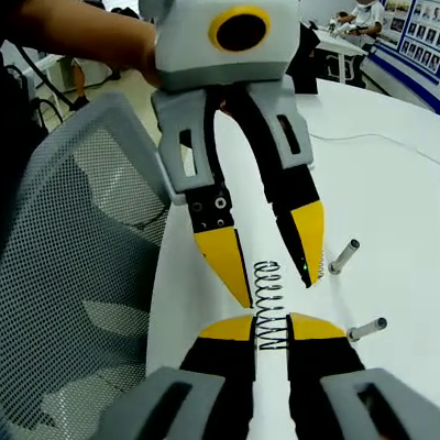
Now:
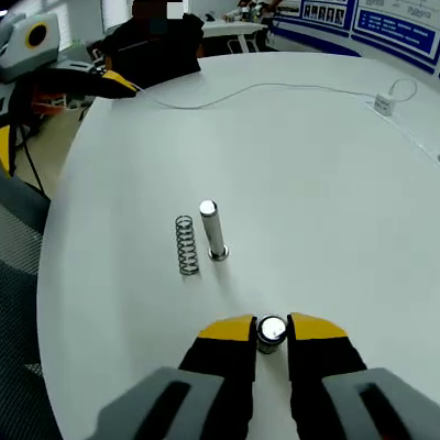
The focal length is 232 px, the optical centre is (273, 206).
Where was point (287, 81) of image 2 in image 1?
[389, 135]
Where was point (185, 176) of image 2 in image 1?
hidden
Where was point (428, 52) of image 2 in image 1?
out of view
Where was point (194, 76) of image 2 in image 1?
[312, 98]
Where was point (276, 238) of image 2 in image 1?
[370, 270]
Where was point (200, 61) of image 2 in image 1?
[318, 82]
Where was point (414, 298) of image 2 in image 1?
[435, 336]
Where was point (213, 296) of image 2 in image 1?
[326, 297]
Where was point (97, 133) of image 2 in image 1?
[225, 125]
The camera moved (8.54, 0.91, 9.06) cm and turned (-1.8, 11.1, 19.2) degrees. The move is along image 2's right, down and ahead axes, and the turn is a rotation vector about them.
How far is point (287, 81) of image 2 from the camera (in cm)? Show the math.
Same point in image 1: (389, 135)
Lens distortion: too large to triangulate
Depth by eye ≈ 46.9 cm
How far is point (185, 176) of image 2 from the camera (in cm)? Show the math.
Same point in image 1: hidden, so can't triangulate
Depth by eye ≈ 24.2 cm
